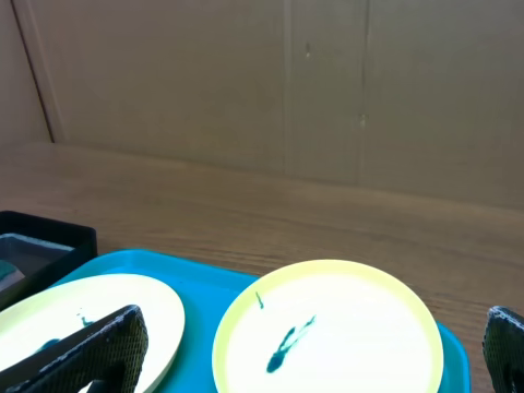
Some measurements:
<question>Does the teal tray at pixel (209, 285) appear on the left or right relative to the tool tip?</question>
<answer>Left</answer>
<question>How far must the end effector move forward until its tips are level with the teal tray in inches?</question>
<answer>9.6 in</answer>
